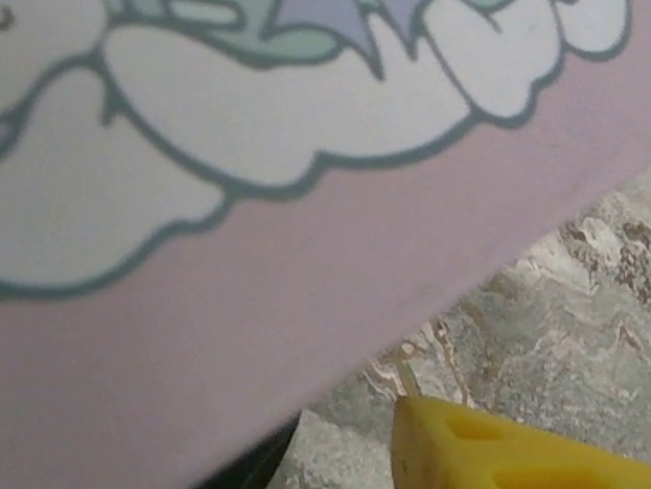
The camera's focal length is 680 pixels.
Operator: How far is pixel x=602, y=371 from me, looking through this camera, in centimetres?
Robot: Roughly 18.4 cm.
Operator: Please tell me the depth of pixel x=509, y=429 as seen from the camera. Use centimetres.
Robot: I'd say 8.3 cm.
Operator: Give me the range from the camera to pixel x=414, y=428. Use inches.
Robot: About 3.3 in.
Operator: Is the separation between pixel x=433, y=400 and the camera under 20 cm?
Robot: yes
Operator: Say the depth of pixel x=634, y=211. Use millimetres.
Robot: That's 215 mm.
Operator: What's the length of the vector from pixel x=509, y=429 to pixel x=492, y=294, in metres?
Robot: They're about 0.083 m apart.
